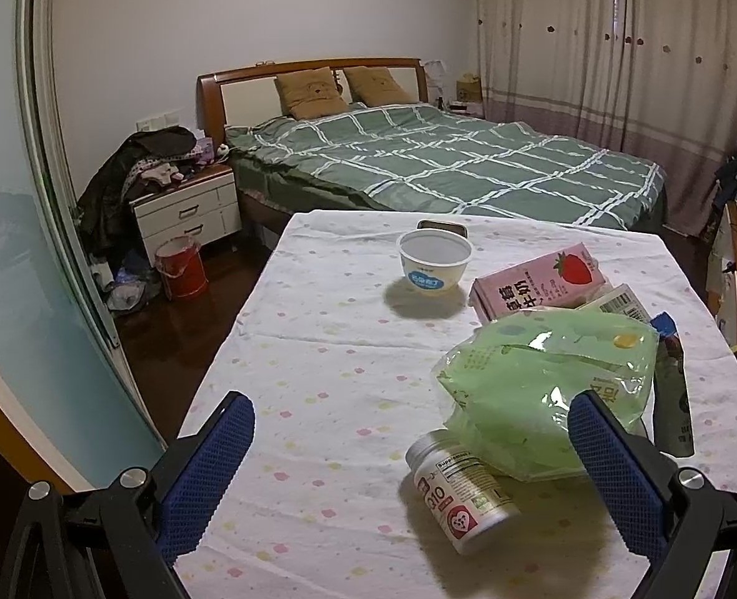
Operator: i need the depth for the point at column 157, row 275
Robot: Around 179.9 centimetres.
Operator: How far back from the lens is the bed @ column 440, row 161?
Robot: Around 161.3 centimetres.
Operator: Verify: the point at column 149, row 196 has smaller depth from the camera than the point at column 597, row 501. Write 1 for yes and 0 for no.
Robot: 0
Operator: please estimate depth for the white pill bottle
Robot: Around 21.0 centimetres.
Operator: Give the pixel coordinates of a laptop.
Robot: This photo doesn't show any laptop.
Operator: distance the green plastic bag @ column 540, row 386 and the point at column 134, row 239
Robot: Around 207.0 centimetres.
